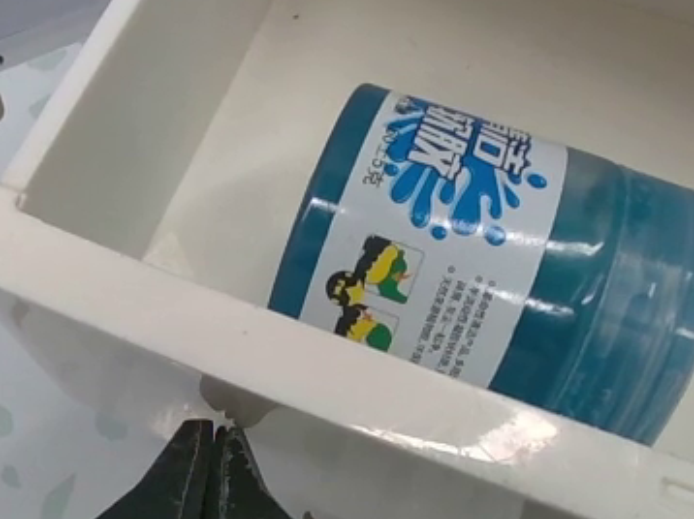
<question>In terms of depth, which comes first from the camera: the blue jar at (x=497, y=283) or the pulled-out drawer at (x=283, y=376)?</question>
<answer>The pulled-out drawer.</answer>
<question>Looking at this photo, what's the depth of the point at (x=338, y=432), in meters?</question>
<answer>~0.125 meters.</answer>
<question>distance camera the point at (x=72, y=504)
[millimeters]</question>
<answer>~236 millimeters.</answer>
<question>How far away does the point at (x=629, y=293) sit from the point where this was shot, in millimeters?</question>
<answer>~152 millimeters.</answer>
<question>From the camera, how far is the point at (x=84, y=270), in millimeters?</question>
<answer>~128 millimeters.</answer>
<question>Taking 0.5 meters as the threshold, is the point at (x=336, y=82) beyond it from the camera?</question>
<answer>Nope.</answer>
